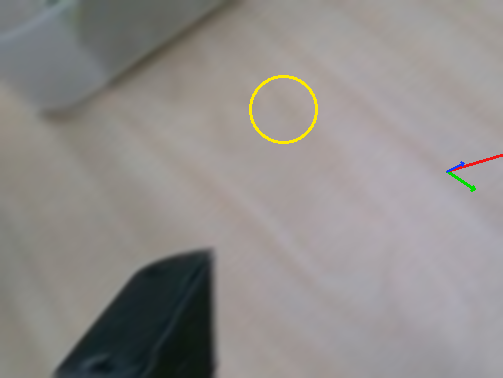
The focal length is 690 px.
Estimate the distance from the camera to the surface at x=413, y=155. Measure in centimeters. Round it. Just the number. 25
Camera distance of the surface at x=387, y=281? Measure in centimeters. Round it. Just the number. 22
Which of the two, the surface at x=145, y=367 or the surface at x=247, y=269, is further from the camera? surface at x=247, y=269
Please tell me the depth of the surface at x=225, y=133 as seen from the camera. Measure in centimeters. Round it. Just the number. 28
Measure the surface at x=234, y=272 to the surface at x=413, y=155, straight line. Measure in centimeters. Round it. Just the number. 8
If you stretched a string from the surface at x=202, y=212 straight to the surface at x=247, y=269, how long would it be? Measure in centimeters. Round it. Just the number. 3
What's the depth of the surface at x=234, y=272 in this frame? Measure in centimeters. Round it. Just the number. 24
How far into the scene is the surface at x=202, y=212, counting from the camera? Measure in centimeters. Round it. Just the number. 26
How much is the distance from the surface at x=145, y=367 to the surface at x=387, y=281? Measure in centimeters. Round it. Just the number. 16
